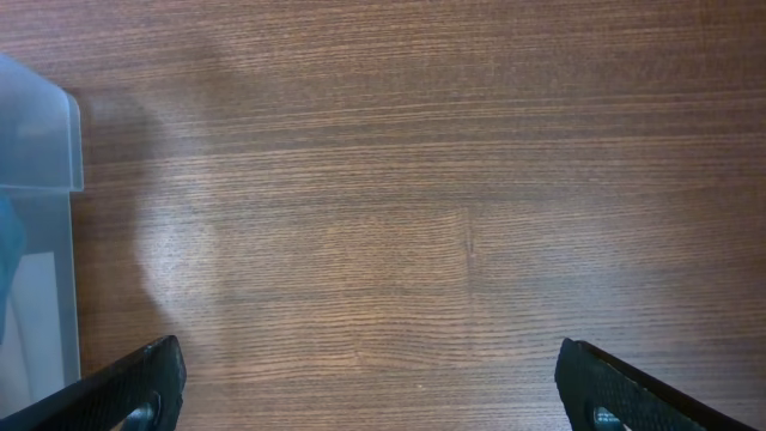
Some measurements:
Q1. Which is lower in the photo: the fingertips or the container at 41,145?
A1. The fingertips.

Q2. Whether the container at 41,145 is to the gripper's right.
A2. No.

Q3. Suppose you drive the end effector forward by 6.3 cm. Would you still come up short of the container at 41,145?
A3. Yes.

